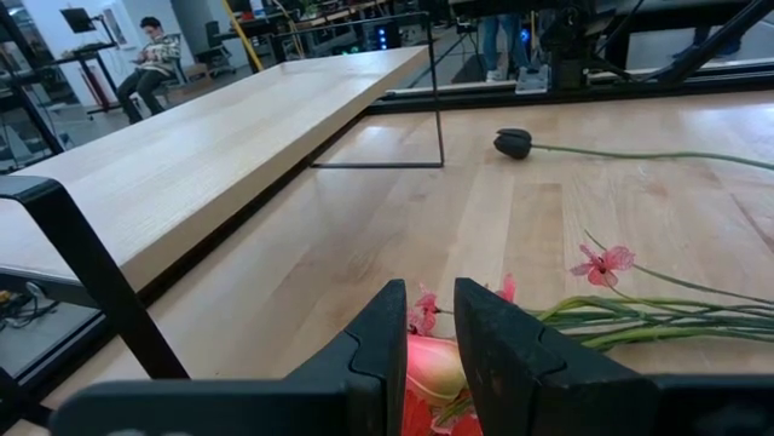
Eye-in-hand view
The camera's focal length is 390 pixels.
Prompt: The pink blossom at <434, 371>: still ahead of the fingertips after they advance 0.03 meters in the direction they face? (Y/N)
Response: Y

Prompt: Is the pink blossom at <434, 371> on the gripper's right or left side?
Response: right

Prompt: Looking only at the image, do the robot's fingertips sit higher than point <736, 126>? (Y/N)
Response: N

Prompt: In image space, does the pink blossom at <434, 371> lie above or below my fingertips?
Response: below

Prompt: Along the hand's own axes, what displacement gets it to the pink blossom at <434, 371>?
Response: right: 0.011 meters, then down: 0.077 meters, then forward: 0.057 meters

